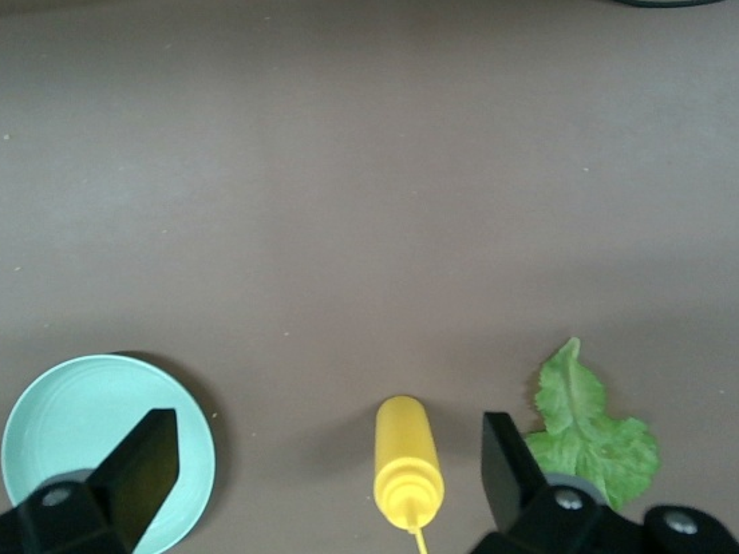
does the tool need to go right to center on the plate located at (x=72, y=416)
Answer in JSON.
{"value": false}
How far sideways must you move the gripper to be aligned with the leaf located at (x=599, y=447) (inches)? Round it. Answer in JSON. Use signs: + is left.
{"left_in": -9}
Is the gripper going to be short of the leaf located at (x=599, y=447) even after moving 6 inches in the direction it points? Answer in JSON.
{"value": true}
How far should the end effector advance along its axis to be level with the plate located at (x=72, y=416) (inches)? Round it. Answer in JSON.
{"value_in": 12}
